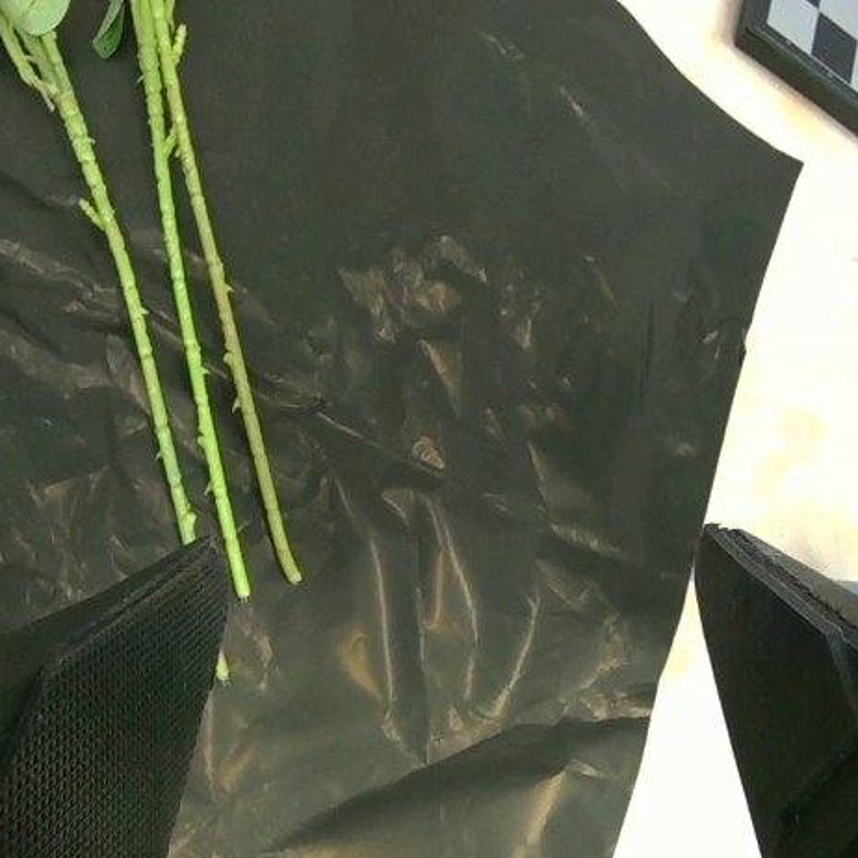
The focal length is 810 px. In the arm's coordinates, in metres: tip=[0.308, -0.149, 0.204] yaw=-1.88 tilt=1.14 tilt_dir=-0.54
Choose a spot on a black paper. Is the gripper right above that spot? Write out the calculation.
Black paper: at (500, 208)
Where the gripper would land: (264, 586)
Error right in the image ~ 0.098 m
Error up in the image ~ 0.177 m
Image right, in the arm's axes = (cos(yaw), sin(yaw)) = (cos(-1.88), sin(-1.88)) = (-0.304, -0.953)
Image up, in the arm's axes = (-sin(yaw), cos(yaw)) = (0.953, -0.304)
Move = error right * image right + error up * image up = 0.098 * (-0.304, -0.953) + 0.177 * (0.953, -0.304) = (0.139, -0.147) m
Target = tip + move = (0.308, -0.149) + (0.139, -0.147) = (0.447, -0.296) m
Distance to move = sqrt(0.139**2 + (-0.147)**2) = 0.202 m
Lined up (within 0.02 m)? 0.202 >= 0.02, so no
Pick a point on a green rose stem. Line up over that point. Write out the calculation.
Green rose stem: at (171, 45)
Where the gripper would land: (264, 586)
Error right in the image ~ -0.053 m
Error up in the image ~ 0.203 m
Image right, in the arm's axes = (cos(yaw), sin(yaw)) = (cos(-1.88), sin(-1.88)) = (-0.304, -0.953)
Image up, in the arm's axes = (-sin(yaw), cos(yaw)) = (0.953, -0.304)
Move = error right * image right + error up * image up = -0.053 * (-0.304, -0.953) + 0.203 * (0.953, -0.304) = (0.210, -0.011) m
Target = tip + move = (0.308, -0.149) + (0.210, -0.011) = (0.518, -0.160) m
Distance to move = sqrt(0.210**2 + (-0.011)**2) = 0.210 m
Already lined up (within 0.02 m)? 0.210 >= 0.02, so no
